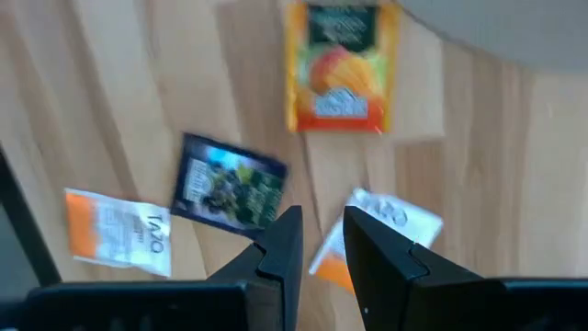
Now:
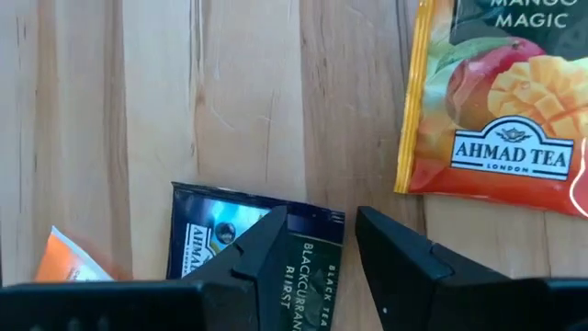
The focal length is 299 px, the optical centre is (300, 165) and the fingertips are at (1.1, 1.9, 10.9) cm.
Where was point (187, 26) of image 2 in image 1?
[138, 28]
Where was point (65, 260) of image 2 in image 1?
[86, 204]
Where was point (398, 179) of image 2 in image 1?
[289, 124]
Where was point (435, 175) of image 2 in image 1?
[309, 121]
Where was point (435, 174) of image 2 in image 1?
[309, 120]
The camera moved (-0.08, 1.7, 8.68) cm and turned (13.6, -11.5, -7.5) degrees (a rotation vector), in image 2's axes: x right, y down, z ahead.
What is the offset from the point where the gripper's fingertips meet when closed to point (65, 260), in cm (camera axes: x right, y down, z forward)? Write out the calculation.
Match in image 1: (86, 204)
Lens distortion: small
Without the rotation = (86, 204) rotated by (-13.6, 11.5, 7.5) degrees = (152, 247)
Shift in x = 152 - 65 = 87 px
Pixels from centre = 152 - 300 = -148 px
Depth = (focal length × move right - pixels from centre × move ahead) / shift = (299 × (-0.08) - (-148) × 8.68) / 87 = (-23.92 - (-1284.64)) / 87 = 1260.72 / 87 = 14.5 cm
Right of the camera ≈ -11.6 cm
Down from the camera ≈ 4.7 cm
From the fingertips = (right, down, depth) - fingertips = (-11.6, 4.7, 14.5) - (1.1, 1.9, 10.9) = (-12.7, 2.8, 3.6) cm
Is that point where the fingertips would close? no
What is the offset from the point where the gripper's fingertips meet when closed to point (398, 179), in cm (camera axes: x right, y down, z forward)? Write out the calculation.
Match in image 1: (289, 124)
Lens distortion: small
Without the rotation = (289, 124) rotated by (-13.6, 11.5, 7.5) degrees = (350, 198)
Shift in x = 350 - 398 = -48 px
Pixels from centre = 350 - 300 = 50 px
Depth = (focal length × move right - pixels from centre × move ahead) / shift = (299 × (-0.08) - 50 × 8.68) / (-48) = (-23.92 - 434) / (-48) = -457.92 / (-48) = 9.5 cm
Right of the camera = (x - centre x) × depth / focal length = (398 - 300) × 9.5 / 299 = 3.1 cm
Down from the camera = (y - centre y) × depth / focal length = (179 - 165) × 9.5 / 299 = 0.4 cm
From the fingertips = (right, down, depth) - fingertips = (3.1, 0.4, 9.5) - (1.1, 1.9, 10.9) = (2.0, -1.5, -1.4) cm
Is that point where the fingertips would close? no
